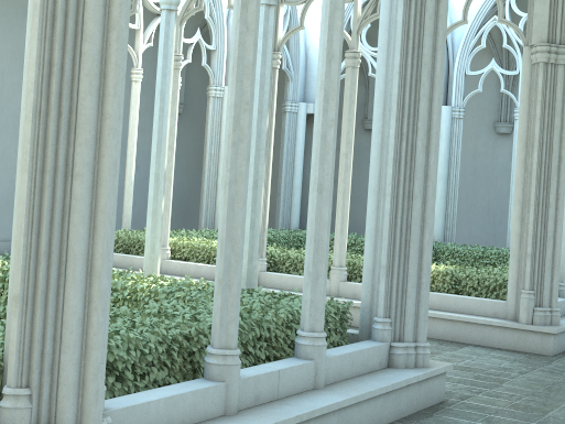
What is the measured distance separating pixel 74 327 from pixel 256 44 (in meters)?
2.54

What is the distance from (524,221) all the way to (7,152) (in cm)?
1277

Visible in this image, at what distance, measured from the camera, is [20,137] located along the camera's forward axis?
5.38 metres

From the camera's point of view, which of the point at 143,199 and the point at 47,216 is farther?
the point at 143,199

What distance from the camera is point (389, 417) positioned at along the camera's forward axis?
8414mm

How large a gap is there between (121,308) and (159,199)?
359 centimetres

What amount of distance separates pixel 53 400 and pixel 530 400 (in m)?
6.01

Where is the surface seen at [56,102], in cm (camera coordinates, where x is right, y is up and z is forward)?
(-119, 57, 508)

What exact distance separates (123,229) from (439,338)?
7.24 m

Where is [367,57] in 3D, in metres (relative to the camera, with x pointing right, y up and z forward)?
(2.08, 3.79, 23.94)

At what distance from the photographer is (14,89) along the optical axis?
2174 centimetres

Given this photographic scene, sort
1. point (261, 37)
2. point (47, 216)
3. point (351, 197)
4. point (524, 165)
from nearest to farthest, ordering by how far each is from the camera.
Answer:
point (47, 216), point (261, 37), point (524, 165), point (351, 197)

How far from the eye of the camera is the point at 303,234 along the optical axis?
23.3m

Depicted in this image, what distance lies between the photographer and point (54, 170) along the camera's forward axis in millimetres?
5106

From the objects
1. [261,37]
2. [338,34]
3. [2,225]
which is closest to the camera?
[338,34]

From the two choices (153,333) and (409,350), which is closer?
(153,333)

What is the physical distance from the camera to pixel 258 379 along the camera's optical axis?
7.08 metres

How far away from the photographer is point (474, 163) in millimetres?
26902

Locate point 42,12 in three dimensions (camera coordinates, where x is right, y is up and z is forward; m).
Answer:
(-1.26, 1.04, 5.03)

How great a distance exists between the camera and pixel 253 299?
9008mm

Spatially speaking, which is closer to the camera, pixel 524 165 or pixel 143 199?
pixel 524 165

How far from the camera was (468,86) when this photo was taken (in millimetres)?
27005

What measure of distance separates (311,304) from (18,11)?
16002mm
